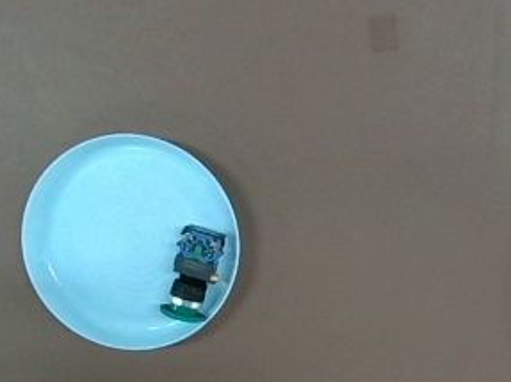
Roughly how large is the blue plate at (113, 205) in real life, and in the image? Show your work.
Real size ≈ 18.2 cm
Edge pixels: (22, 242), (237, 242)
Size in the image = 237 − 22 = 215 px
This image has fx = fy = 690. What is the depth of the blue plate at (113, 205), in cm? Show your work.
Distance from the camera = focal length × real size ÷ size in the image = 690 × 18.2 ÷ 215 = 58.4 cm
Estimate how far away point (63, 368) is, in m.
0.62
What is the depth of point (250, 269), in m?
0.60
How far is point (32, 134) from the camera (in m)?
0.59
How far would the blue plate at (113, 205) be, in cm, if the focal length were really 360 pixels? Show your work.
Distance from the camera = focal length × real size ÷ size in the image = 360 × 18.2 ÷ 215 = 30.5 cm
